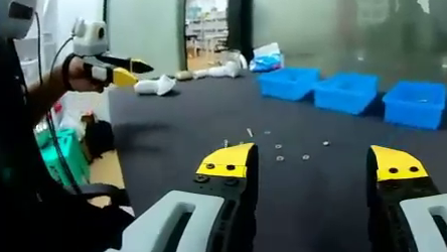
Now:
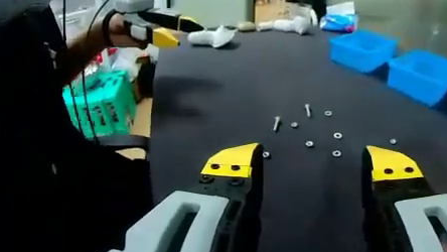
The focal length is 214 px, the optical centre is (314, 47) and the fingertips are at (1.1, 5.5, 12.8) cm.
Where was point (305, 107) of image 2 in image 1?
[247, 131]
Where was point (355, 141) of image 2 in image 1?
[295, 148]
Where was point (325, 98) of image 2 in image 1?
[263, 123]
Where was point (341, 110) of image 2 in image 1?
[278, 129]
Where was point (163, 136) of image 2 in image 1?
[134, 169]
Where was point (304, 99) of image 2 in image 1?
[245, 125]
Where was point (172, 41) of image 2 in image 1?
[132, 79]
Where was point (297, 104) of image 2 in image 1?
[240, 130]
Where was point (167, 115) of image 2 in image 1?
[133, 153]
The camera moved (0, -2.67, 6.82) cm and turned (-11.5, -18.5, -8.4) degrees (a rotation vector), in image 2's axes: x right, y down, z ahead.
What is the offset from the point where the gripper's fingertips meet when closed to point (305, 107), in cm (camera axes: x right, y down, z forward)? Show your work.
Same point in image 1: (247, 131)
Lens distortion: too large to triangulate
Depth by eye: about 31.8 cm
Right of the camera: about -1.4 cm
Down from the camera: about 9.3 cm
Offset = (right, down, depth) - fingertips = (-1.4, 9.3, 31.8) - (1.1, 5.5, 12.8) = (-2.5, 3.8, 19.0) cm
If I closed now, would that point be between the fingertips? no
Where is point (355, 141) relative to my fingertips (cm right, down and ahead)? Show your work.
Same point in image 1: (295, 148)
Lens distortion: small
Corrected for the turn = (295, 148) rotated by (11.5, 18.5, 8.4) degrees = (353, 102)
Parallax in y = 102 - 141 = -39 px
Pixels from centre = 102 - 47 = 55 px
Depth = (focal length * move down - pixels from centre * move ahead) / parallax = (214 * (-2.67) - 55 * 6.82) / (-39) = (-571.38 - 375.1) / (-39) = -946.48 / (-39) = 24.3 cm
Right of the camera: about 5.1 cm
Down from the camera: about 11.7 cm
Offset = (right, down, depth) - fingertips = (5.1, 11.7, 24.3) - (1.1, 5.5, 12.8) = (4.0, 6.2, 11.5) cm
If I closed now, would that point be between the fingertips? no
